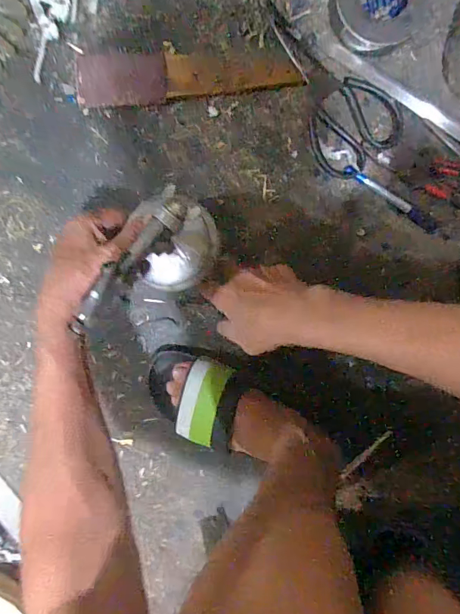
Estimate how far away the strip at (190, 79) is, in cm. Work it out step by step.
Edges: (76, 80), (297, 69)
Real size ≈ 26.2 cm
Apparent size = √((297 − 76)² + (80 − 69)²) = 221 px
Focal length ≈ 410 px
Distance from the camera = focal length × real size ÷ apparent size = 410 × 26.2 ÷ 221 = 48.6 cm
